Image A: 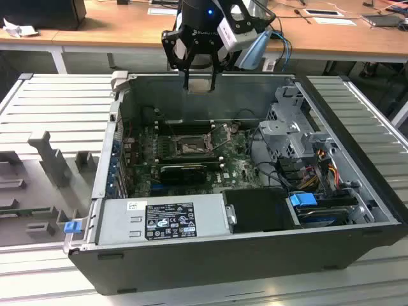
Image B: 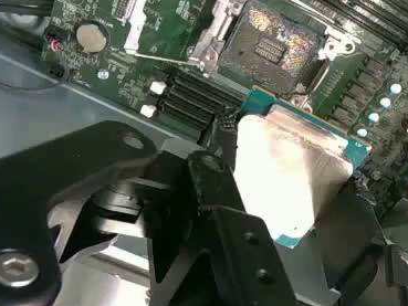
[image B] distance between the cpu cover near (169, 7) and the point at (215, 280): 25.8 cm
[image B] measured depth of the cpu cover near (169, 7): 30.7 cm
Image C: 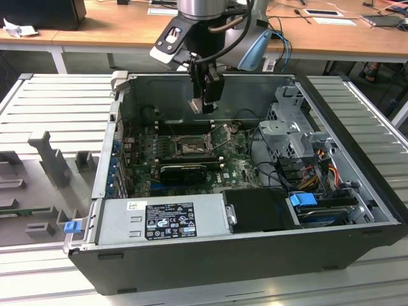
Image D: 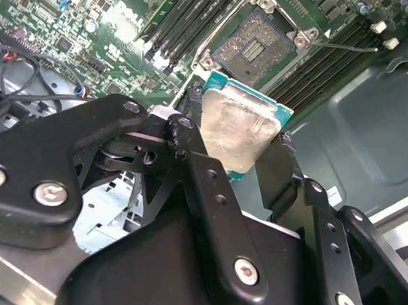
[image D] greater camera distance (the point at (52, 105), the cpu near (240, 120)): the point at (52, 105)
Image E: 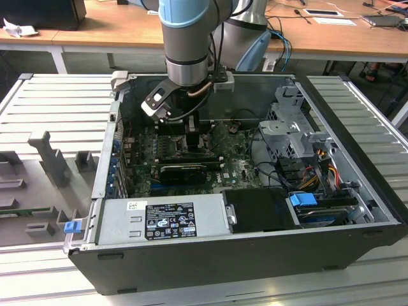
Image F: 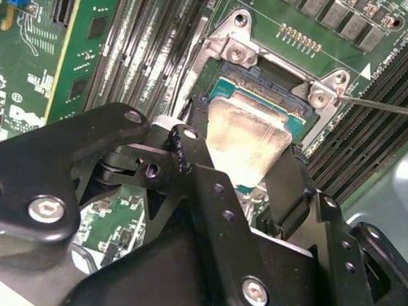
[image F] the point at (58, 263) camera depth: 6.2 cm
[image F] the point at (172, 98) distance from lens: 16.2 cm
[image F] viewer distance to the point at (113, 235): 22.6 cm
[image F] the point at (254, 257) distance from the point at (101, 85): 12.1 cm
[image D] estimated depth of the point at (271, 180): 13.7 cm
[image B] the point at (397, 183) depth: 34.8 cm
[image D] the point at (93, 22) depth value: 25.9 cm
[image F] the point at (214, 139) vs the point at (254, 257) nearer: the point at (254, 257)
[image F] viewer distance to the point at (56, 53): 15.4 cm
